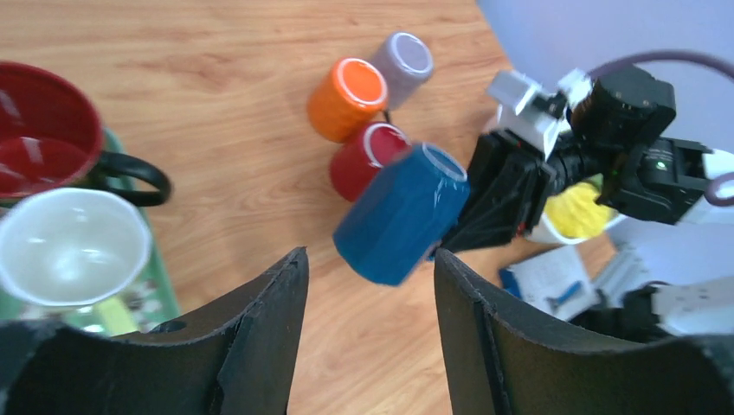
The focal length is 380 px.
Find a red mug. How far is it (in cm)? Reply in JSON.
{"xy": [370, 150], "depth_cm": 44.6}
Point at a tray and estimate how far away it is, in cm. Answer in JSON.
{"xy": [146, 297], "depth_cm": 35.3}
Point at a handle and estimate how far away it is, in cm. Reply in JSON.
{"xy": [118, 164], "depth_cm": 28.5}
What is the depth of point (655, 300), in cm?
55.3
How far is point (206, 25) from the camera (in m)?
0.487
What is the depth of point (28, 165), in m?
0.333
